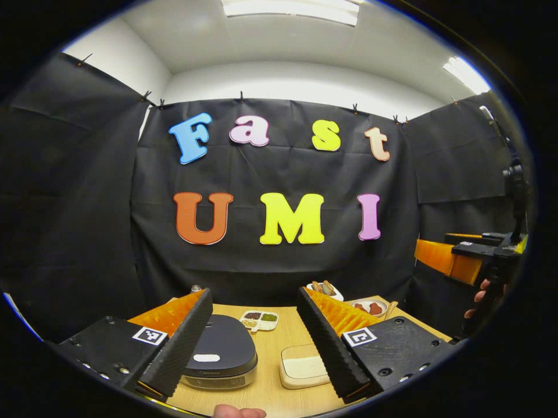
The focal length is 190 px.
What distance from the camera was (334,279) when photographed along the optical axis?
921mm

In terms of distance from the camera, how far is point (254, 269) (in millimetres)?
869

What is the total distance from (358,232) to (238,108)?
1.08 m

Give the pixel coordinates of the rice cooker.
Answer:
[220, 358]

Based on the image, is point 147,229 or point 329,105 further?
point 329,105

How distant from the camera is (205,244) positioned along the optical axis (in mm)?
860

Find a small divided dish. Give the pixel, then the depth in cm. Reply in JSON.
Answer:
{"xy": [259, 320], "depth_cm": 61.6}

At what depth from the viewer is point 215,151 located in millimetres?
926

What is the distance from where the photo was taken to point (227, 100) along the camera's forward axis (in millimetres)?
962

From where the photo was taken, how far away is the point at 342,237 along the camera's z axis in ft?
3.09

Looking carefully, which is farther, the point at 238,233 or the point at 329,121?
the point at 329,121

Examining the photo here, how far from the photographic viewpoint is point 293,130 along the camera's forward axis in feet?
3.24

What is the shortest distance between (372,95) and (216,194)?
4.737 feet

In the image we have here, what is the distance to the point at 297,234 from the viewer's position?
94.1 centimetres

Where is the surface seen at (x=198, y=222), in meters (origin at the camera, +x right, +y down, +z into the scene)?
(-0.408, 0.079, 0.878)

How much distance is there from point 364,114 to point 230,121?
2.992ft

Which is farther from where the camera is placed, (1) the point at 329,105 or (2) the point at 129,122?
(1) the point at 329,105

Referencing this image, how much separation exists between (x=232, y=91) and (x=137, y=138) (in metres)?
0.73

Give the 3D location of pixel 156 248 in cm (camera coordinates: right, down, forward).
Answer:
(-63.4, 23.3, 78.9)
